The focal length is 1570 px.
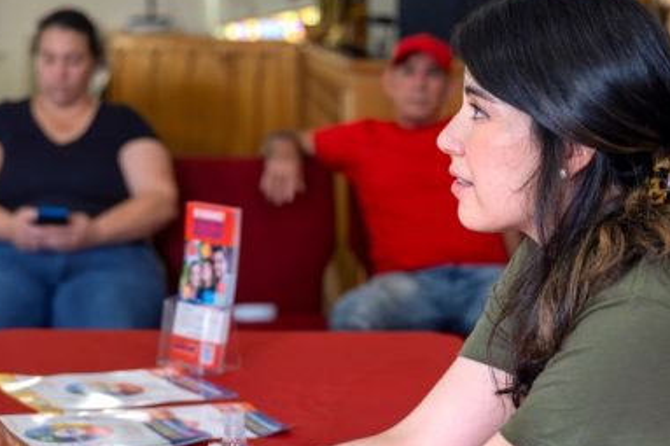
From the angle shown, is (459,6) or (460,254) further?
(459,6)

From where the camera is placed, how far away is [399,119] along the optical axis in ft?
14.4

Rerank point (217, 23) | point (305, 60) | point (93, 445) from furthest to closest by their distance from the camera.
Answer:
point (217, 23), point (305, 60), point (93, 445)

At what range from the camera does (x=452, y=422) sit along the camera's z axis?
1.84 meters

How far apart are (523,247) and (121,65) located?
8.78 m

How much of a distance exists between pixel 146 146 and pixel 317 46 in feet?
11.1

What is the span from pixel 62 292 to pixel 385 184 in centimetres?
91

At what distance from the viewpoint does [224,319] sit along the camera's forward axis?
2426 millimetres

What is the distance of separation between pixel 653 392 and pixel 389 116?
389cm

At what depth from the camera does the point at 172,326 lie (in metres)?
2.48

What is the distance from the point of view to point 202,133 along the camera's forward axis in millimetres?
10081

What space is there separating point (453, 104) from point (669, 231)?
145 inches

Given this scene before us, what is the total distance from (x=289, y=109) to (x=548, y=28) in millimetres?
8196

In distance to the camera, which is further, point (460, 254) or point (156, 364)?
point (460, 254)

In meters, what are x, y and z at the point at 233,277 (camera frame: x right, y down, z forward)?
(-0.17, 0.09, 2.57)

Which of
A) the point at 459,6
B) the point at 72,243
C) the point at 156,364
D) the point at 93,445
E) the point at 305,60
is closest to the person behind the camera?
the point at 93,445

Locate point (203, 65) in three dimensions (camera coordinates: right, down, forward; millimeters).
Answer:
(-843, -1013, 10056)

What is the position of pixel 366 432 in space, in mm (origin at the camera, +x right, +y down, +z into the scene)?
(41, 280, 2127)

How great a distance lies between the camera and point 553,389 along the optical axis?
4.78 ft

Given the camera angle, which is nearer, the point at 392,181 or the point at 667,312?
the point at 667,312

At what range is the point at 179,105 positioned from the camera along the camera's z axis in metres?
10.2

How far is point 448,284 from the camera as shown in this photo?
13.3 ft

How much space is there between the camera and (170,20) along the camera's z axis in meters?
11.2
